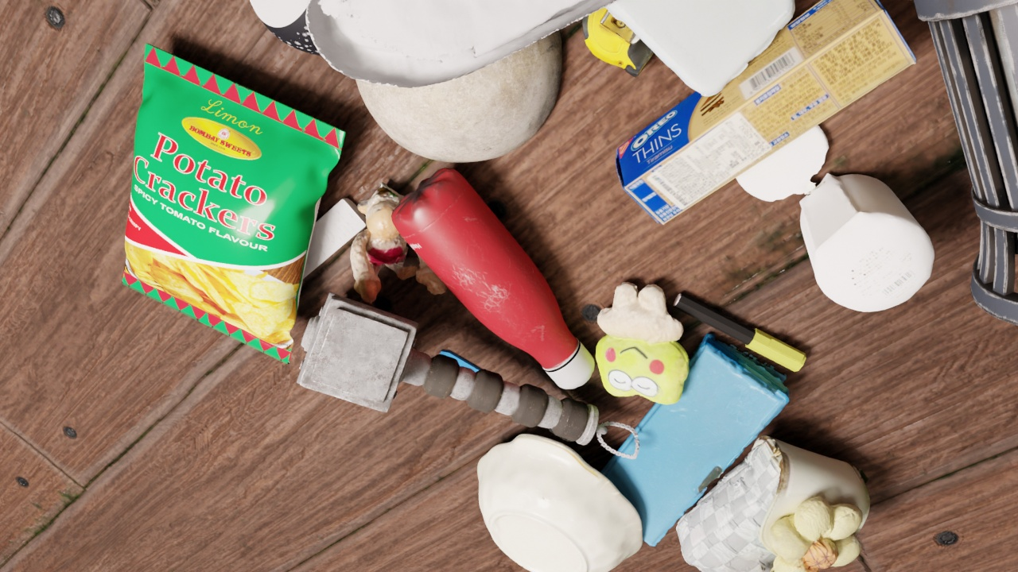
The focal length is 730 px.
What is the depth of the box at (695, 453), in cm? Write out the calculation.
Opposite edges: (777, 371), (644, 542)
Real span ≈ 21.3 cm
Apparent span = √((777 − 644)² + (542 − 371)²) = 217 px
Distance from the camera = focal length × real span ÷ apparent span = 730 × 21.3 ÷ 217 = 71.7 cm
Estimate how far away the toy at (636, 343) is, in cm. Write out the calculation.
Opposite edges: (655, 284), (655, 403)
Real span ≈ 10.8 cm
Apparent span = 403 − 284 = 119 px
Distance from the camera = focal length × real span ÷ apparent span = 730 × 10.8 ÷ 119 = 66.3 cm
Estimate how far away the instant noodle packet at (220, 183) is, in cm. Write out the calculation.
Opposite edges: (247, 88), (188, 315)
Real span ≈ 21.8 cm
Apparent span = √((247 − 188)² + (315 − 88)²) = 235 px
Distance from the camera = focal length × real span ÷ apparent span = 730 × 21.8 ÷ 235 = 67.7 cm
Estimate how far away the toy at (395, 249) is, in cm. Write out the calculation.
Opposite edges: (382, 183), (436, 294)
Real span ≈ 11.4 cm
Apparent span = √((436 − 382)² + (294 − 183)²) = 123 px
Distance from the camera = focal length × real span ÷ apparent span = 730 × 11.4 ÷ 123 = 67.7 cm
